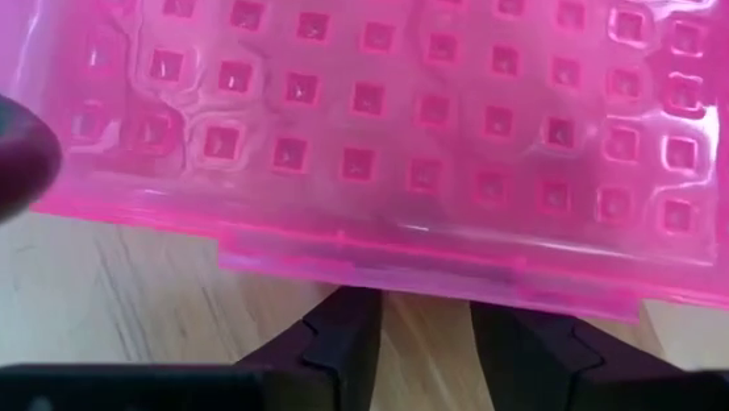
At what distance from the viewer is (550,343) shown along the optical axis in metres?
0.064

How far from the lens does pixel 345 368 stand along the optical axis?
62mm

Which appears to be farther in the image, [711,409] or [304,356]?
[304,356]

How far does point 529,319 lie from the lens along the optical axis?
0.073m

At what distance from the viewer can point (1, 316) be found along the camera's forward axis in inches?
4.31

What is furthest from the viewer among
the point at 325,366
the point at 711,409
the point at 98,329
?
the point at 98,329

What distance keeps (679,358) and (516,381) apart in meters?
0.071

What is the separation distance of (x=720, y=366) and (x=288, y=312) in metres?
0.120

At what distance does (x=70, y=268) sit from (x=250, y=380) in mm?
100

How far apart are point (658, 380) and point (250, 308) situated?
0.093 m

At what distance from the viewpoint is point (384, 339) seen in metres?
0.112

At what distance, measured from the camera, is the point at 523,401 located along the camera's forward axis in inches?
2.86

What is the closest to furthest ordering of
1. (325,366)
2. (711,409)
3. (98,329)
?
1. (711,409)
2. (325,366)
3. (98,329)

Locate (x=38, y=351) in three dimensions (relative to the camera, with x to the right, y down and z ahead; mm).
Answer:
(-80, 36, 109)

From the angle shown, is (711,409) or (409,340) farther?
(409,340)

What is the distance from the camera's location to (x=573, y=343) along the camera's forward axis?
0.208 ft

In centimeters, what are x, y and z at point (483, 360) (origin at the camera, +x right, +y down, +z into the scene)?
(2.7, 3.5, 9.3)

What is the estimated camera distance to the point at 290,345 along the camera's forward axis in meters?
0.066

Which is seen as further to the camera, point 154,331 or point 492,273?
point 154,331

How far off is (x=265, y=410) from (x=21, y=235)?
0.361ft

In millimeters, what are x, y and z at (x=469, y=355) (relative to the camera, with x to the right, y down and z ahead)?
(28, 40, 112)

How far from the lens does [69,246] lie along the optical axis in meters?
0.112
